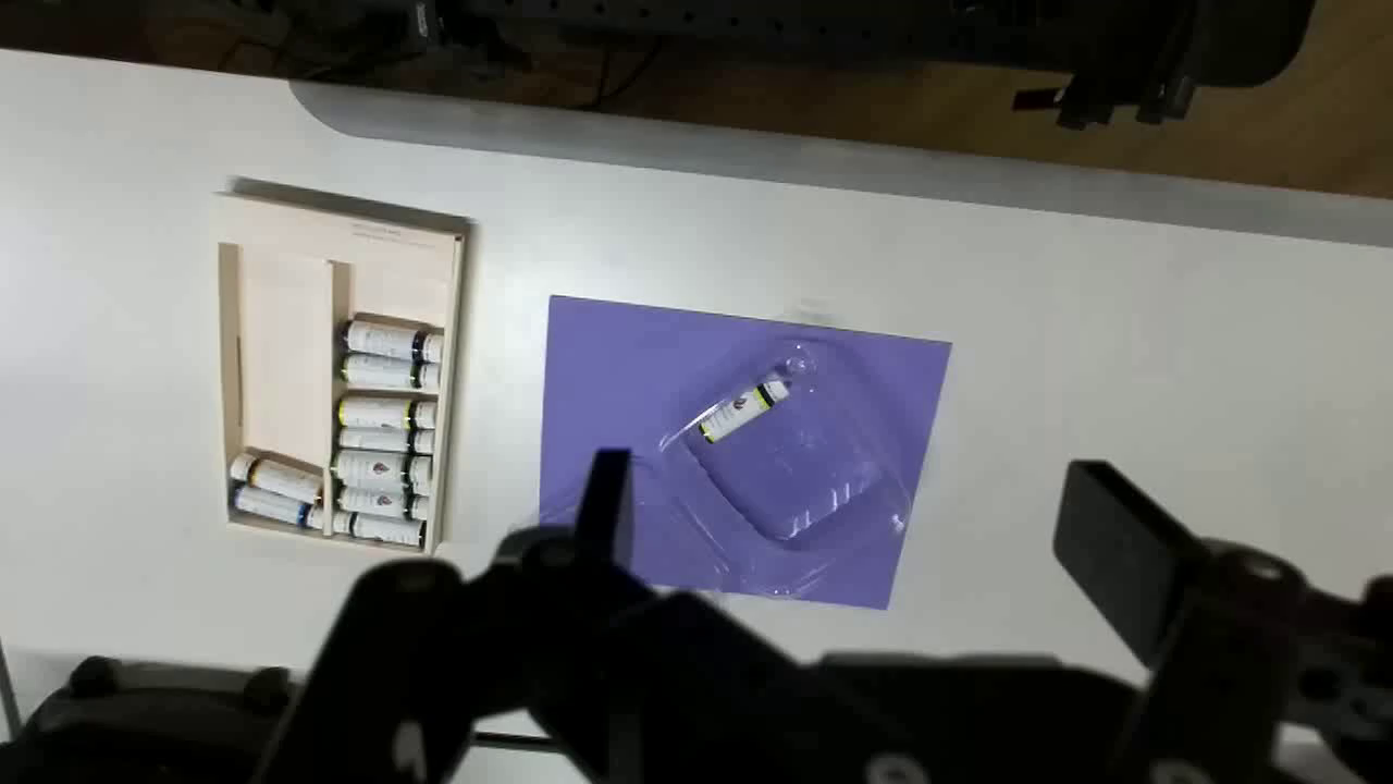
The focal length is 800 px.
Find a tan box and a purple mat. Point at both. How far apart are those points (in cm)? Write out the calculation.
Tan box: at (393, 225), depth ≈ 59.8 cm
Purple mat: at (593, 369), depth ≈ 66.0 cm
Difference across the image ≈ 17.7 cm
Depth difference = 66.0 − 59.8 = 6.2 cm
Total distance = √(difference across the image² + depth difference²) = √(17.7² + 6.2²) = 18.8 cm
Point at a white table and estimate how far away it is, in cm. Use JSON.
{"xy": [1089, 327], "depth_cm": 64.9}
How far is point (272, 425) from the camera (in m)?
0.676
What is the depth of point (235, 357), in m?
0.650
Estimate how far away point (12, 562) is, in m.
0.728
